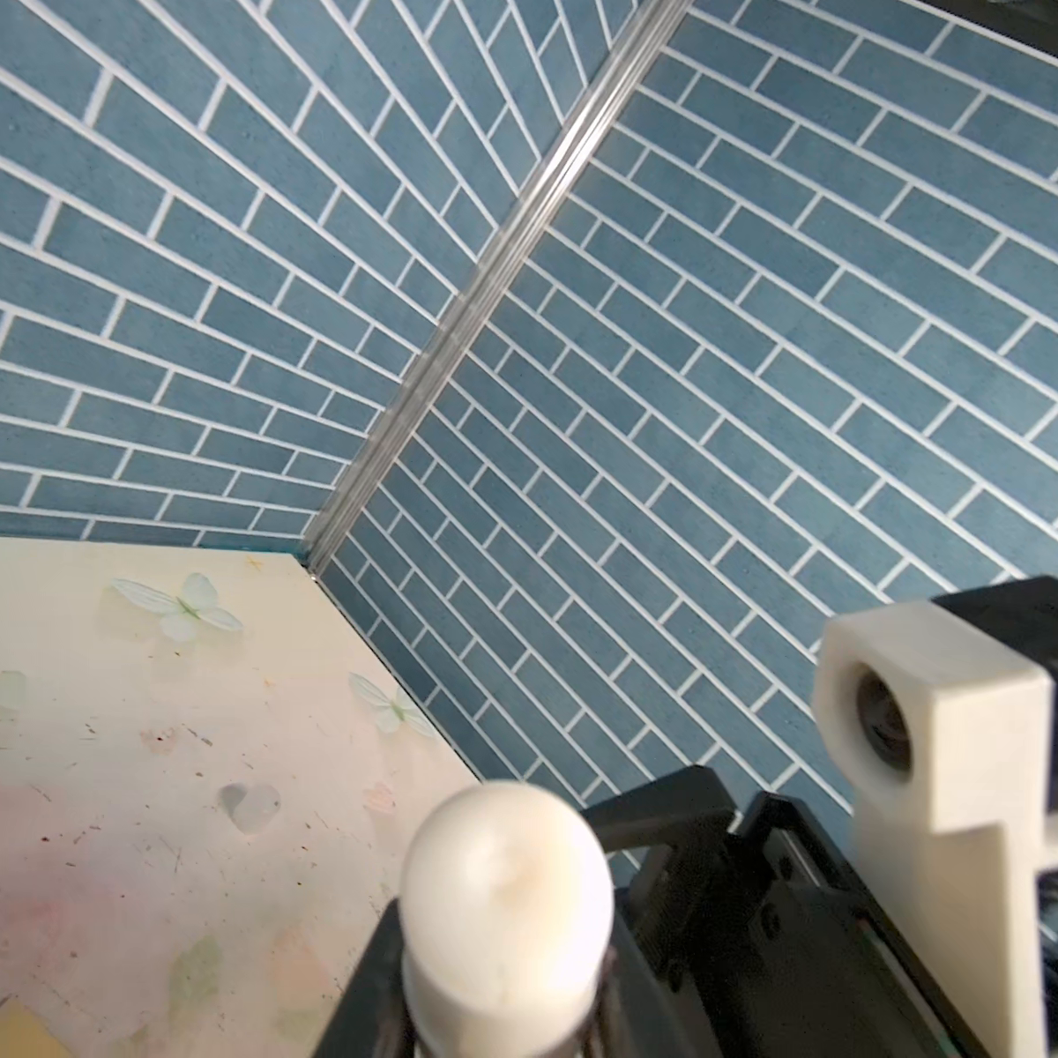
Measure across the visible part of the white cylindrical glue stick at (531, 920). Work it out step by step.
Actual size ≈ 2.3 cm
Endpoints: (400, 920), (611, 920)
Size in pixels = 611 - 400 = 211 px
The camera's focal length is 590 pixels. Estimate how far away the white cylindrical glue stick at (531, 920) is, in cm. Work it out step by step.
Distance = focal length × actual size / size in pixels = 590 × 2.3 / 211 = 6.4 cm
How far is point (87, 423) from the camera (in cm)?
50.8
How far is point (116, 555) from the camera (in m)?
0.56
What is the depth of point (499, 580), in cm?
73.9
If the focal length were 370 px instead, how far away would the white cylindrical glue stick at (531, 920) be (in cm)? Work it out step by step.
Distance = focal length × actual size / size in pixels = 370 × 2.3 / 211 = 4.0 cm
